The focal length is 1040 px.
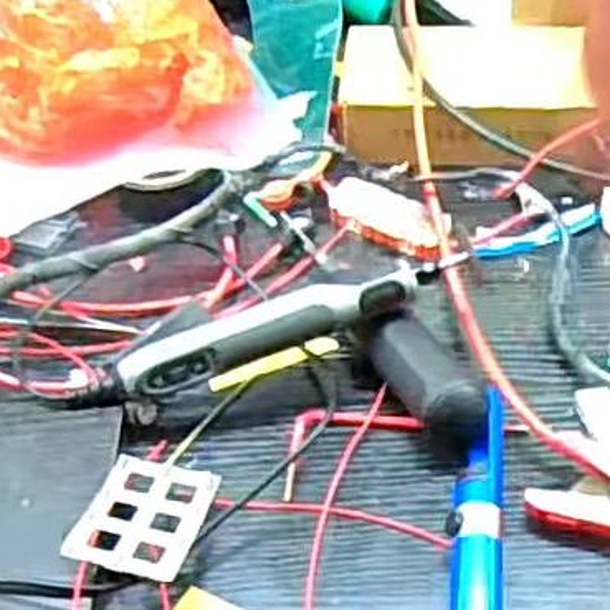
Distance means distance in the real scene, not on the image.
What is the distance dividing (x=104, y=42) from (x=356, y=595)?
34.1 centimetres

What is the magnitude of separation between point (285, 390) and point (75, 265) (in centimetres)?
12.0

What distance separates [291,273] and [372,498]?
0.148 meters

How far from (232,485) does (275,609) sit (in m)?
0.067

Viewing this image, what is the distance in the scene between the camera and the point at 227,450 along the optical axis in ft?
1.549

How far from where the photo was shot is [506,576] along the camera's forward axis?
410 millimetres

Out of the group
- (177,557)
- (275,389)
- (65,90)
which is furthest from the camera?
(65,90)

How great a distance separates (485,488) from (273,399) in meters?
0.125

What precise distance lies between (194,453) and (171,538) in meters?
0.063

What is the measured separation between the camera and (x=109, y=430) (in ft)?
1.525

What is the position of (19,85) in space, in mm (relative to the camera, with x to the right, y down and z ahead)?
(-162, -124, 626)

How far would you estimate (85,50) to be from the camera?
58.2 cm

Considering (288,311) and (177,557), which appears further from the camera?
(288,311)

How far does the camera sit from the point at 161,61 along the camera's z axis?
601 millimetres

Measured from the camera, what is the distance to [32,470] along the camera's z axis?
1.472ft

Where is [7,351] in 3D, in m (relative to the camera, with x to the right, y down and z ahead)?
(-0.139, 0.023, 0.504)

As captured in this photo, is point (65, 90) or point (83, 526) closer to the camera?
point (83, 526)

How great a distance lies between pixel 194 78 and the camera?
583 mm

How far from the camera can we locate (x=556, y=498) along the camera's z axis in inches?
16.29

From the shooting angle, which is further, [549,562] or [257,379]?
[257,379]

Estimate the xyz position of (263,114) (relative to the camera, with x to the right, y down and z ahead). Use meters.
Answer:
(-0.024, -0.112, 0.640)

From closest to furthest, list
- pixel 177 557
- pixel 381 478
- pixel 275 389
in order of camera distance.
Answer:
pixel 177 557 < pixel 381 478 < pixel 275 389

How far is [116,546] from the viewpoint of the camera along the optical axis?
40.4cm
